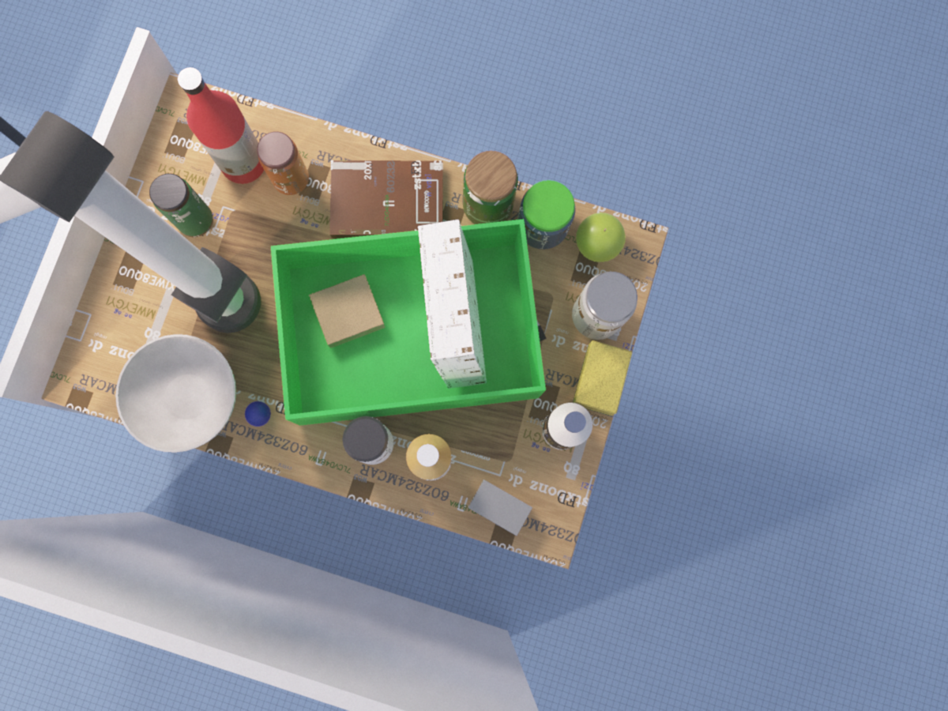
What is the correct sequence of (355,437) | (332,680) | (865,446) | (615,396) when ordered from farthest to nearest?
(865,446) → (615,396) → (355,437) → (332,680)

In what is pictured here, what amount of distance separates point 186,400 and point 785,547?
1.44 meters

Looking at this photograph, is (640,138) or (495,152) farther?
(640,138)

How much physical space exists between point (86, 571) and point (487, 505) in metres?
0.58

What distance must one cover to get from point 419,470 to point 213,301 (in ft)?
1.26

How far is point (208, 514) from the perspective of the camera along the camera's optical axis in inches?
83.20

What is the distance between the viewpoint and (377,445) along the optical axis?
1.29 metres

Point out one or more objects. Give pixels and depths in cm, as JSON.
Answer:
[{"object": "jar", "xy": [181, 205], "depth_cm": 132.3}, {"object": "can", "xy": [367, 440], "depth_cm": 129.4}]

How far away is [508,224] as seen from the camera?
1349mm

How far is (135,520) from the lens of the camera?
1.94 meters

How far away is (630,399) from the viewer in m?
2.18

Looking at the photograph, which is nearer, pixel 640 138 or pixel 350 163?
pixel 350 163

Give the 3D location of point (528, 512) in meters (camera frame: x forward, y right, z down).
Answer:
(1.363, 0.083, 0.238)

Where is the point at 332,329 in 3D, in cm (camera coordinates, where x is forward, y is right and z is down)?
(140.5, -22.1, -4.0)

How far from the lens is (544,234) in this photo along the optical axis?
4.536 ft

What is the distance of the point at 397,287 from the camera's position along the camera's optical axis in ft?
4.76

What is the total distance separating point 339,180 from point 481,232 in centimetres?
26.3

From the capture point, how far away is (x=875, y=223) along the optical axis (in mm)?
2257
